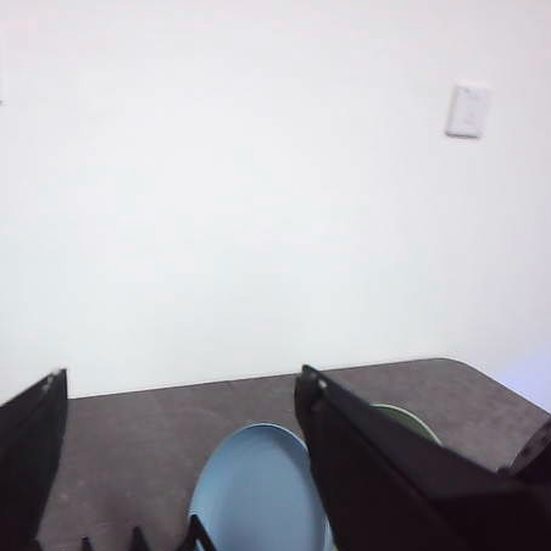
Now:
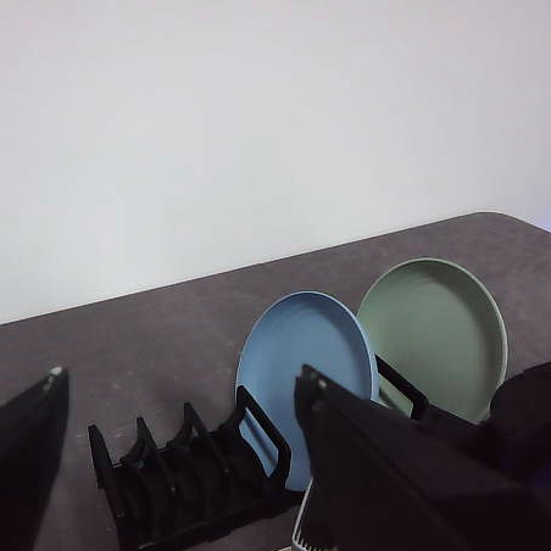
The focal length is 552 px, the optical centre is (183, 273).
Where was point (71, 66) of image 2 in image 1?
[73, 174]
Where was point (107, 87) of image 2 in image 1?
[105, 197]
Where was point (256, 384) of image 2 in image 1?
[210, 515]
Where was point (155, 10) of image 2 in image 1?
[159, 137]
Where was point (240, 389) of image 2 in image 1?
[194, 518]
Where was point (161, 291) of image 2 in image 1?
[125, 397]
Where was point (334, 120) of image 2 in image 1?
[312, 254]
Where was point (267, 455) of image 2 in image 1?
out of view
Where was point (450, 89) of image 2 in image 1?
[419, 242]
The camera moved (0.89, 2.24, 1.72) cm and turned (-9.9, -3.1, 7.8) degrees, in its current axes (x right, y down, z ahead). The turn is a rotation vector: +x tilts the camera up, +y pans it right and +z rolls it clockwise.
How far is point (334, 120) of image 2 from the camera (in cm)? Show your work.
In image 1: (312, 254)
Lens distortion: small
Without the rotation = (312, 254) rotated by (9.9, 3.1, -7.8) degrees = (337, 136)
Disparity in y = 136 - 120 = 16 px
Pixels from centre = 136 - 273 = -137 px
Depth = (focal length × move down - pixels from centre × move ahead) / disparity = (552 × 2.24 - (-137) × 1.72) / 16 = (1236.48 - (-235.64)) / 16 = 1472.12 / 16 = 92.0 cm
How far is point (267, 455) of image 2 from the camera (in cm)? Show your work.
In image 1: out of view, so can't triangulate
Depth ≈ 59.8 cm
